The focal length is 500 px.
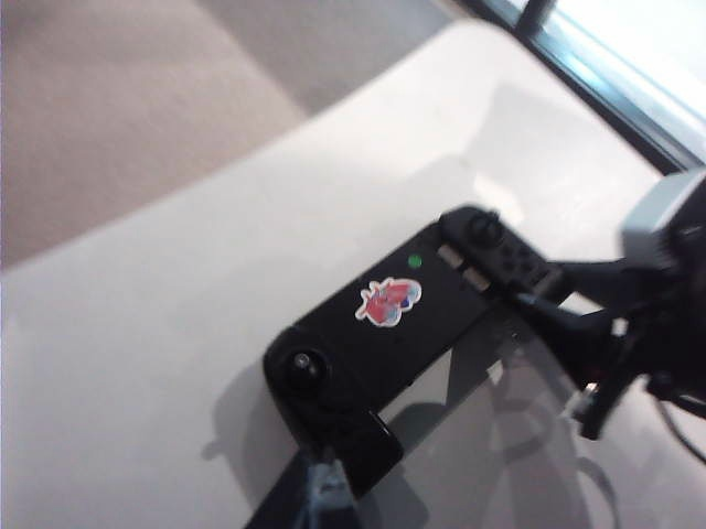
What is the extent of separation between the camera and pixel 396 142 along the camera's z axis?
0.44m

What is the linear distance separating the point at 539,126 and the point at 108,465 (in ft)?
1.48

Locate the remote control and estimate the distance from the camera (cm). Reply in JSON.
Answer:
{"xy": [386, 332], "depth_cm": 33.8}

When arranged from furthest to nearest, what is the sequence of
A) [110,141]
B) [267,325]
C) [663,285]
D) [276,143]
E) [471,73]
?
[110,141] > [471,73] > [276,143] > [267,325] > [663,285]

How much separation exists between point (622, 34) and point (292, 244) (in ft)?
2.53

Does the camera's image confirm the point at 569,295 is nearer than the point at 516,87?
Yes

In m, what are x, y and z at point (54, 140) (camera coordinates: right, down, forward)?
(-0.693, -0.282, 1.132)

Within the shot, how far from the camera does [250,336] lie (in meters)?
0.35

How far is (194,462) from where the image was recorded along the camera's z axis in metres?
0.31

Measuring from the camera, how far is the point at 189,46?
1329 mm

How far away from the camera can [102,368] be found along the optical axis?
1.056 ft

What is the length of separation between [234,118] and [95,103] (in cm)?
32.2

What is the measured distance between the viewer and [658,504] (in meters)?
0.35

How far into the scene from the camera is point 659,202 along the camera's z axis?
26.4 centimetres

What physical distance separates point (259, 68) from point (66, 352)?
1.17m

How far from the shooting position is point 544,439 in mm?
356

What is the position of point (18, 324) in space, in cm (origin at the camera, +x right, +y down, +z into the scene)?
(-22.1, 3.8, 32.3)

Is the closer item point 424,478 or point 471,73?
point 424,478
